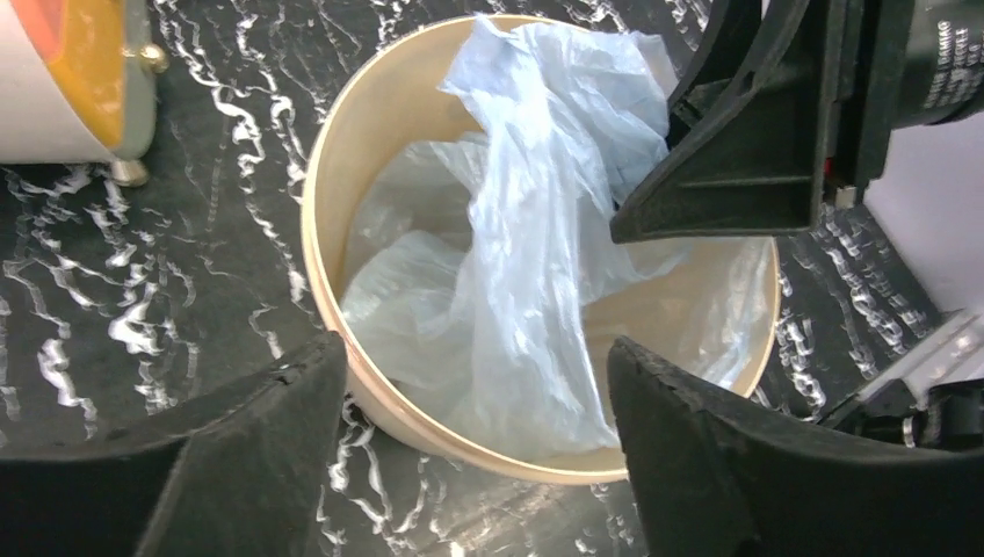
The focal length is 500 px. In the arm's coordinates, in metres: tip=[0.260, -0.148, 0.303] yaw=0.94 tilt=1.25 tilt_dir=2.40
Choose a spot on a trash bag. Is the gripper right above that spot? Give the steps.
Trash bag: at (483, 255)
Spot straight below the gripper: (411, 394)
Gap right in the picture ≈ 0.012 m
Gap up in the picture ≈ 0.042 m
Picture right, in the arm's axes = (cos(yaw), sin(yaw)) = (cos(0.94), sin(0.94)) = (0.590, 0.808)
Picture up, in the arm's axes = (-sin(yaw), cos(yaw)) = (-0.808, 0.590)
Move = gap right · picture right + gap up · picture up = 0.012 · (0.590, 0.808) + 0.042 · (-0.808, 0.590) = (-0.027, 0.034) m
New position = tip + move = (0.260, -0.148) + (-0.027, 0.034) = (0.233, -0.114) m
Distance to move = √((-0.027)² + 0.034²) = 0.043 m
Lined up (within 0.02 m)? 0.043 ≥ 0.02, so no
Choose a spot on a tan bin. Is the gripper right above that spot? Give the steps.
Tan bin: at (391, 110)
Spot straight below the gripper: (411, 394)
Gap right in the picture ≈ -0.023 m
Gap up in the picture ≈ 0.143 m
Picture right, in the arm's axes = (cos(yaw), sin(yaw)) = (cos(0.94), sin(0.94)) = (0.590, 0.808)
Picture up, in the arm's axes = (-sin(yaw), cos(yaw)) = (-0.808, 0.590)
Move = gap right · picture right + gap up · picture up = -0.023 · (0.590, 0.808) + 0.143 · (-0.808, 0.590) = (-0.129, 0.066) m
New position = tip + move = (0.260, -0.148) + (-0.129, 0.066) = (0.131, -0.082) m
Distance to move = √((-0.129)² + 0.066²) = 0.145 m
Lined up (within 0.02 m)? 0.145 ≥ 0.02, so no
